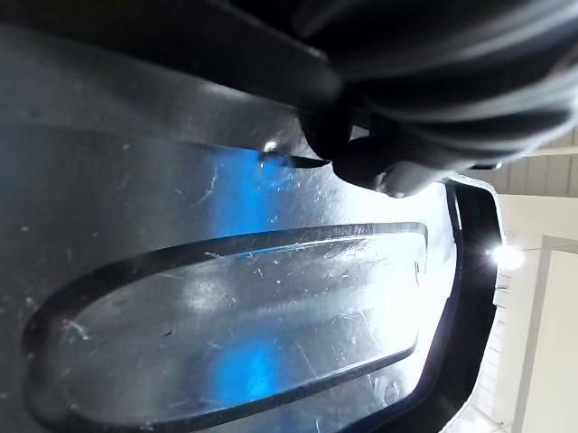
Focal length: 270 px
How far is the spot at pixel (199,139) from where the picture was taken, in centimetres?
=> Its depth is about 9.4 centimetres.
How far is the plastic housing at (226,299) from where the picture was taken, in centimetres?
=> Its depth is about 10.7 centimetres.
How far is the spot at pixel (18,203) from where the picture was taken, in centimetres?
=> Its depth is about 10.1 centimetres.
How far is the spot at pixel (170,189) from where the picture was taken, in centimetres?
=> Its depth is about 9.6 centimetres.
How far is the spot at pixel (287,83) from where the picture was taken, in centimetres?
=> Its depth is about 10.2 centimetres.
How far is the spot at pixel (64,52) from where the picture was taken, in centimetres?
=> Its depth is about 9.0 centimetres.
